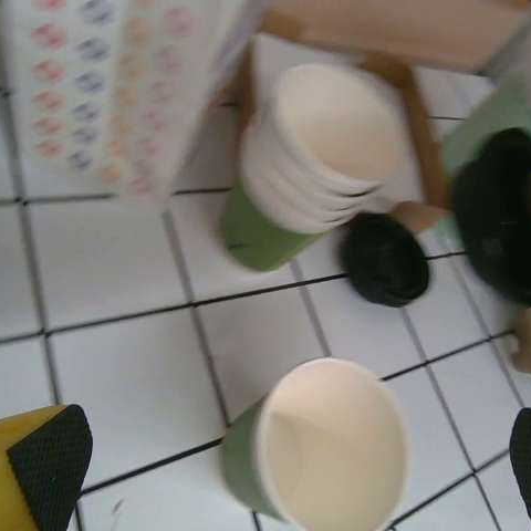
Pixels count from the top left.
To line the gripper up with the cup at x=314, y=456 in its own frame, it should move 1.2 cm to the right and 18.0 cm down.
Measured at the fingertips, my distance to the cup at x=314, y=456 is 23.1 cm.
